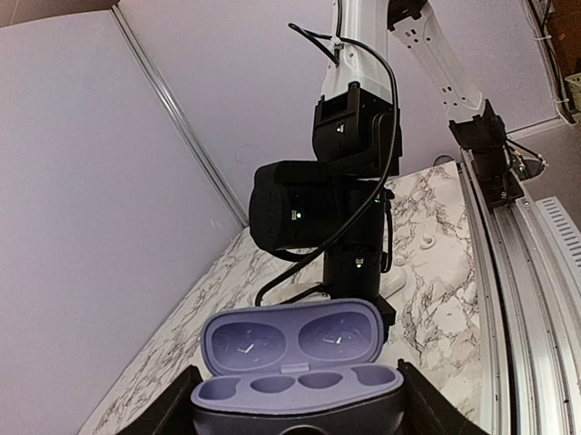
point (182, 14)/the charging case at (295, 381) closer to camera = the charging case at (295, 381)
point (220, 27)/point (557, 271) closer to camera = point (557, 271)
point (296, 362)/point (37, 239) closer to camera = point (296, 362)
point (351, 267)/point (104, 127) closer to camera = point (351, 267)
line length the charging case at (295, 381) to point (351, 267) = 18.0 cm
